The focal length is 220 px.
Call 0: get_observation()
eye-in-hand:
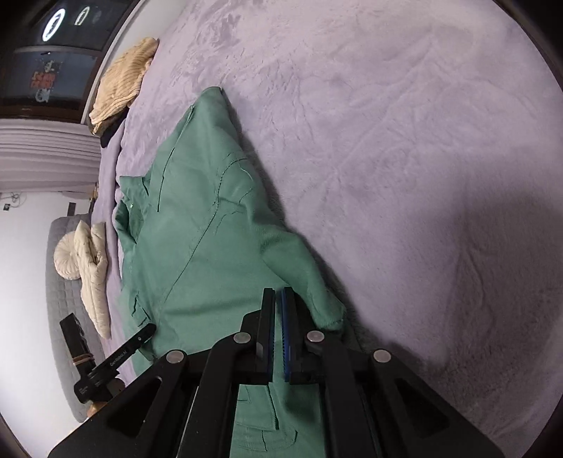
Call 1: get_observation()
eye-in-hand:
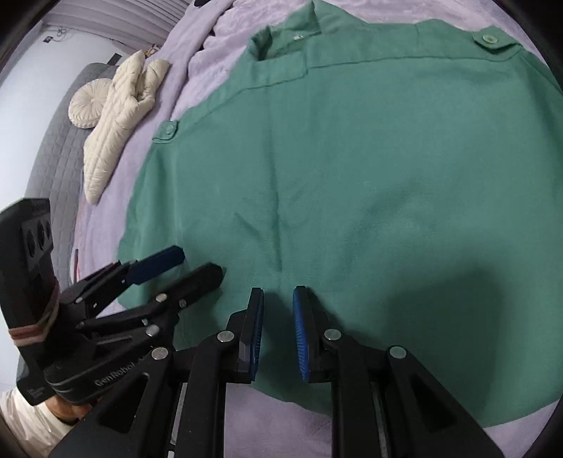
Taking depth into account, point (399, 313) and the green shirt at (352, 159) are 9.6 cm apart.
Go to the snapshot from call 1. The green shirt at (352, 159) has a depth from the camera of 12.4 cm.
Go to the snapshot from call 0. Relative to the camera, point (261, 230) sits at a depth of 10.8 cm.
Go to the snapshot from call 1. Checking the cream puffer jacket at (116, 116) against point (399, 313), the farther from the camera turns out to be the cream puffer jacket at (116, 116).
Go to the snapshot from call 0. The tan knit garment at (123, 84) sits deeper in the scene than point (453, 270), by 48.7 cm.
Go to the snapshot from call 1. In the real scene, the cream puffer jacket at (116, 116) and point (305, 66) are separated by 38.4 cm, point to point.
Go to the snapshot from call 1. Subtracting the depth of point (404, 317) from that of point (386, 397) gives -4.0 cm.
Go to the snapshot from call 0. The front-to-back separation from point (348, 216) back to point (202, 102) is 5.1 cm.
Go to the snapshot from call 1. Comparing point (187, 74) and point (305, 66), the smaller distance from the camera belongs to point (305, 66).
